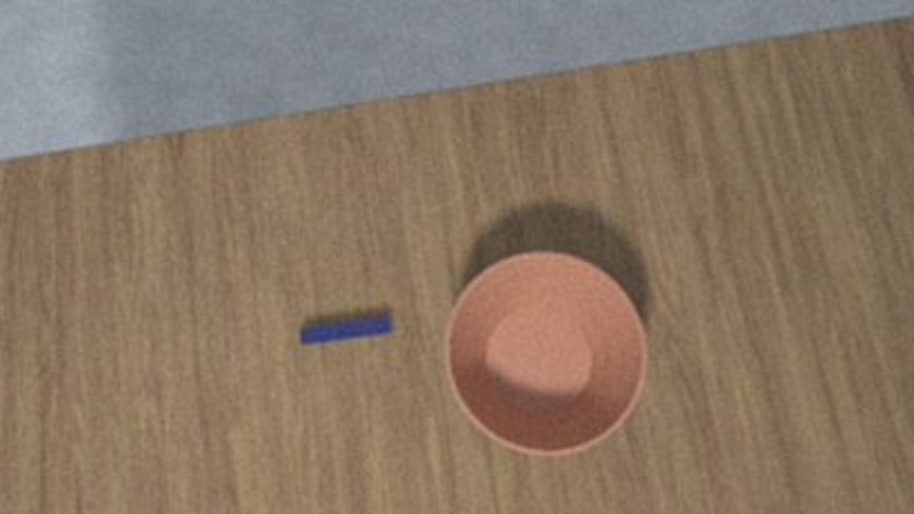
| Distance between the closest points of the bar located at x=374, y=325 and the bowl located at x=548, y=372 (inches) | 2.5 |
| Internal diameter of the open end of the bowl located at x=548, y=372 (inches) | 5.4 |
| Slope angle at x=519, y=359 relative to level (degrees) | 0 |
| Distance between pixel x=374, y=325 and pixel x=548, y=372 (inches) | 5.5 |
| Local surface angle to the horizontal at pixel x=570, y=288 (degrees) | 65 |
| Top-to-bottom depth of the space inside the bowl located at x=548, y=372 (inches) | 2.4 |
